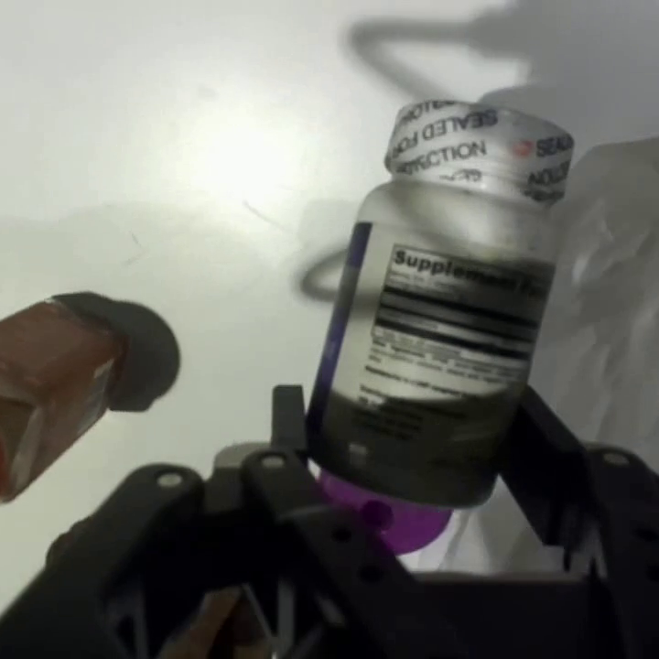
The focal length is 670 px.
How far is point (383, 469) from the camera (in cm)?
14.3
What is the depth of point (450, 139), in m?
0.14
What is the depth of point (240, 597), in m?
0.29
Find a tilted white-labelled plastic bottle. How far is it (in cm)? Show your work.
Position in the image: (442, 312)
Edges: (392, 497), (489, 106)
Size in the image = sqrt((489 - 392)**2 + (497 - 106)**2) = 403 px
True size ~ 8.4 cm
Distance = focal length * true size / size in the image = 670 * 8.4 / 403 = 14.0 cm
